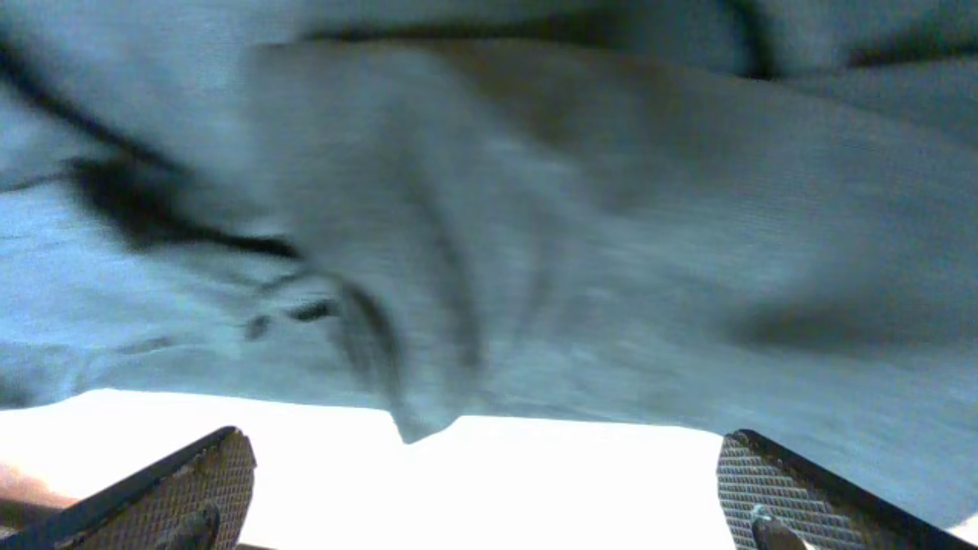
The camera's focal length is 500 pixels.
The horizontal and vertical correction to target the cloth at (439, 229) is 1 cm to the left and 2 cm up.
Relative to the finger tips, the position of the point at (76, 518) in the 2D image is lower.
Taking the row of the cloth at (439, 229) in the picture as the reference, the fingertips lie below it.
